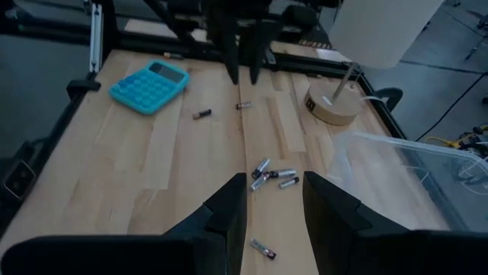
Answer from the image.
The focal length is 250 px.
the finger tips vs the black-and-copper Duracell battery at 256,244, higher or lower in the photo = higher
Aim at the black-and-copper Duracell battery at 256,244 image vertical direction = down
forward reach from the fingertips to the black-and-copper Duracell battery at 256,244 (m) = 0.20
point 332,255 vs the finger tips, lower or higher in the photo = lower
